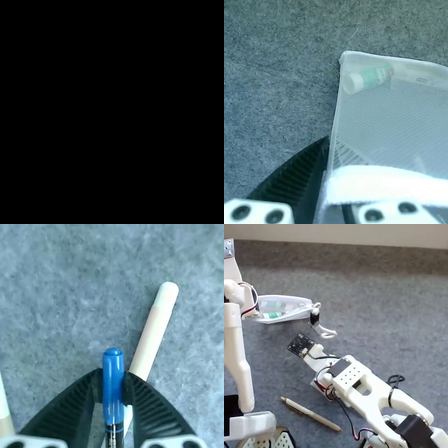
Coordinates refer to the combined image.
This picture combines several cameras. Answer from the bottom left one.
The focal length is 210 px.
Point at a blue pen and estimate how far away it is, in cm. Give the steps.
Location: (112, 364)
Endpoints: (102, 397), (122, 397)
Size in the image = 122 - 102 = 20 px
True size ≈ 1.1 cm
Distance from the camera = focal length · true size / size in the image = 210 · 1.1 / 20 = 11.6 cm
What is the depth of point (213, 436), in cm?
14.3
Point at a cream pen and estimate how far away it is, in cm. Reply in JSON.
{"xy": [153, 333], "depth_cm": 12.5}
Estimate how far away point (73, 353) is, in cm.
13.1
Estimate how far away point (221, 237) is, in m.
0.125
